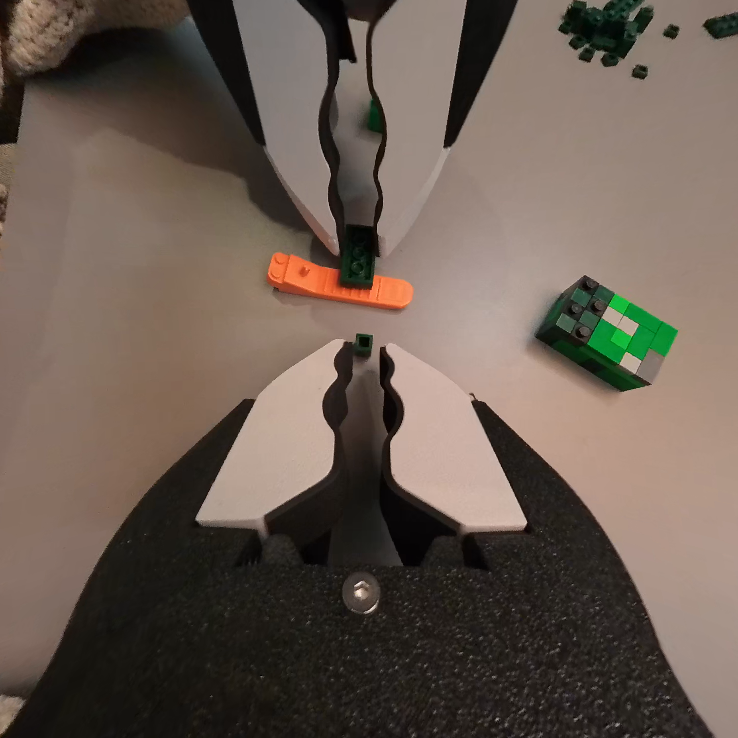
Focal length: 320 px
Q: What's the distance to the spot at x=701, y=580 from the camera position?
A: 13.6 cm
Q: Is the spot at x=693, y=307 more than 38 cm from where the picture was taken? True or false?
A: False
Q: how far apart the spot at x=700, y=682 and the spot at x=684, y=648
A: 1.2 cm
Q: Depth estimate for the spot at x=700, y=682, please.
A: 12.6 cm
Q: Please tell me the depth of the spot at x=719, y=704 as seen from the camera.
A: 12.4 cm
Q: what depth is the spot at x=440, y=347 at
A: 16.2 cm
